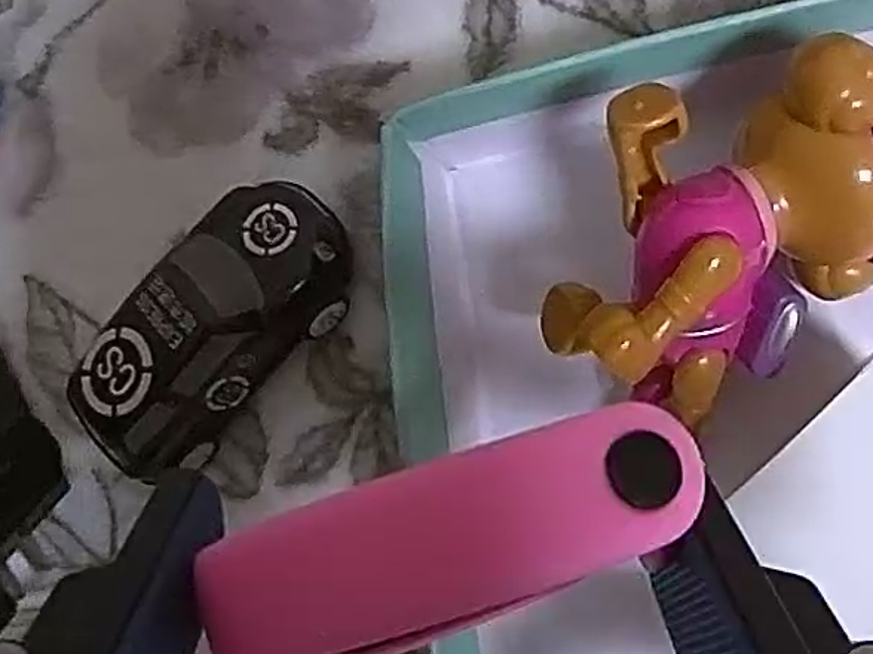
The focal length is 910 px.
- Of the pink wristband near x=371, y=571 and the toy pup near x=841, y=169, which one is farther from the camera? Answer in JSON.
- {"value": "toy pup"}
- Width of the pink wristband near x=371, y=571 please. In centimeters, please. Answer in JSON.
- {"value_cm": 1.6}
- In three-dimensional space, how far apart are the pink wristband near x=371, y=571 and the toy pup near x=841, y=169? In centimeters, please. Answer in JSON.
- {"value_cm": 9.5}
